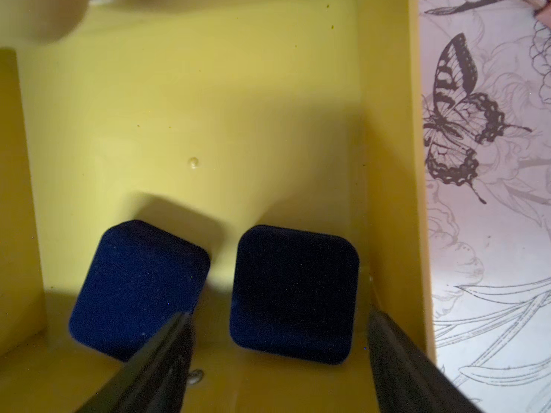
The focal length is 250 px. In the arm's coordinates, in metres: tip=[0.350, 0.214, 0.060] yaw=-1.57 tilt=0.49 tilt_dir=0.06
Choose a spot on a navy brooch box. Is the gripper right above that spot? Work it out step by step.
Navy brooch box: pixel (293, 294)
Spot straight below the gripper: (282, 298)
Error right in the picture ≈ 0.006 m
Error up in the picture ≈ 0.001 m
Picture right, in the arm's axes = (cos(yaw), sin(yaw)) = (cos(-1.57), sin(-1.57)) = (0.001, -1.000)
Picture up, in the arm's axes = (-sin(yaw), cos(yaw)) = (1.000, 0.001)
Move = error right * picture right + error up * picture up = 0.006 * (0.001, -1.000) + 0.001 * (1.000, 0.001) = (0.001, -0.006) m
New position = tip + move = (0.350, 0.214) + (0.001, -0.006) = (0.351, 0.208) m
Distance to move = sqrt(0.001^2 + (-0.006)^2) = 0.006 m
Lined up (within 0.02 m)? 0.006 < 0.02, so yes
